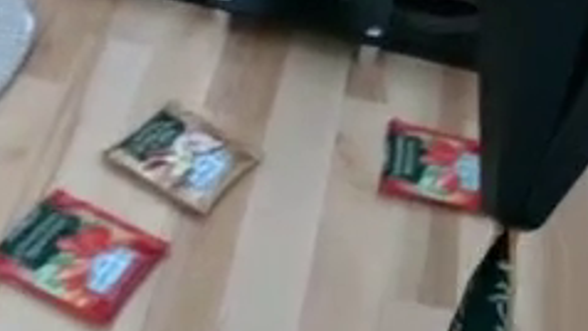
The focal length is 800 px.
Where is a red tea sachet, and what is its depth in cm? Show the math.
Pixel: (72, 255)
Opposite edges: (15, 225), (134, 287)
Apparent size = sqrt((134 - 15)**2 + (287 - 225)**2) = 134 px
True size ~ 7.5 cm
Depth = focal length * true size / apparent size = 800 * 7.5 / 134 = 44.8 cm
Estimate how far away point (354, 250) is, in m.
0.475
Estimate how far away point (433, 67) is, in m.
0.587
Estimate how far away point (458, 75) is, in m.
0.589
